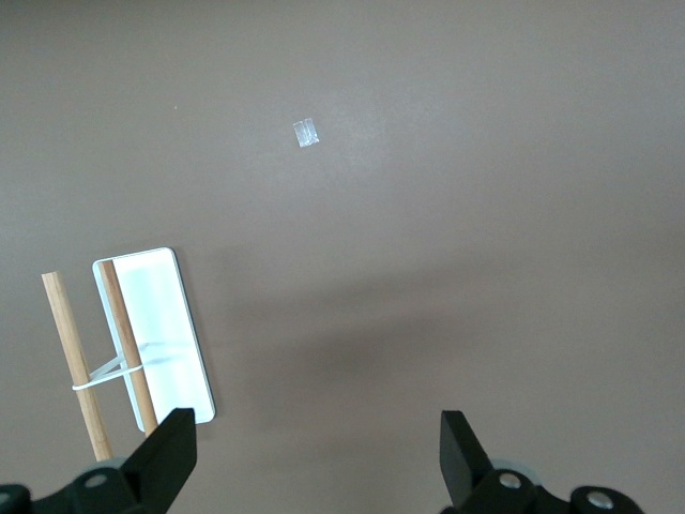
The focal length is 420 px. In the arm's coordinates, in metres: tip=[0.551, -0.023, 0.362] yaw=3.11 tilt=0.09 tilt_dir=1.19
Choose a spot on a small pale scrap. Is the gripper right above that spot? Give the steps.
Small pale scrap: at (305, 129)
Going straight down, the gripper lands at: (346, 260)
Error right in the picture ≈ -0.047 m
Error up in the picture ≈ 0.162 m
Picture right, in the arm's axes = (cos(yaw), sin(yaw)) = (cos(3.11), sin(3.11)) = (-1.000, 0.032)
Picture up, in the arm's axes = (-sin(yaw), cos(yaw)) = (-0.032, -1.000)
Move = error right × picture right + error up × picture up = -0.047 × (-1.000, 0.032) + 0.162 × (-0.032, -1.000) = (0.042, -0.164) m
New position = tip + move = (0.551, -0.023) + (0.042, -0.164) = (0.593, -0.187) m
Length of the move = √(0.042² + (-0.164)²) = 0.169 m
Lined up (within 0.02 m)? 0.169 ≥ 0.02, so no
